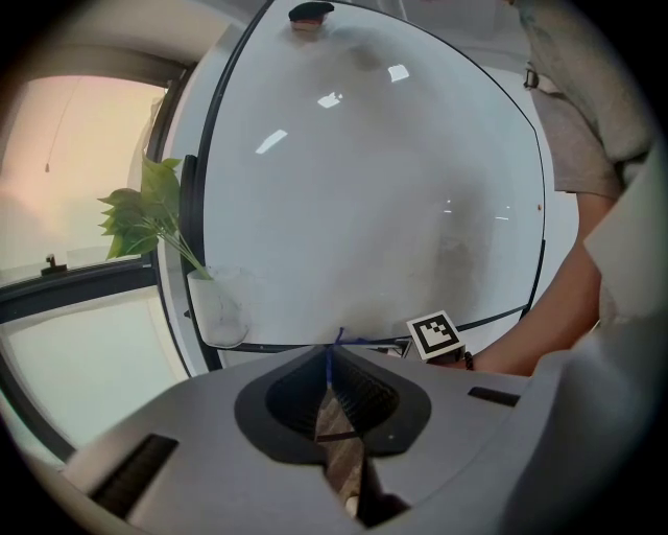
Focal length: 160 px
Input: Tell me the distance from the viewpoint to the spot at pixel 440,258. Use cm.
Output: 27.4 centimetres
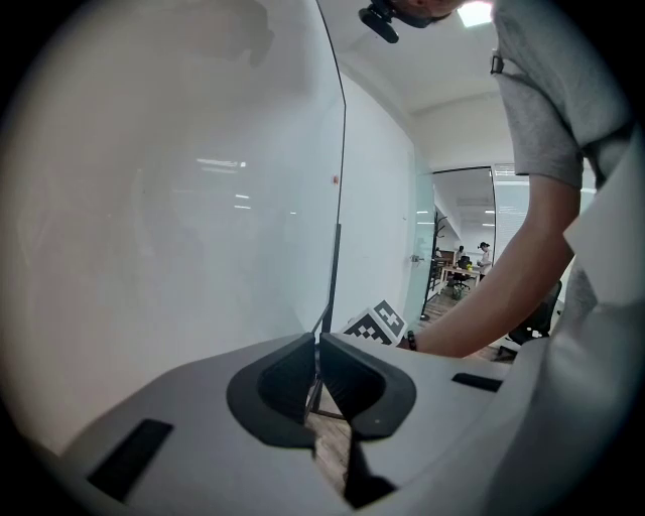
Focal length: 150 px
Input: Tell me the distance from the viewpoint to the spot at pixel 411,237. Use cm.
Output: 156.7 centimetres
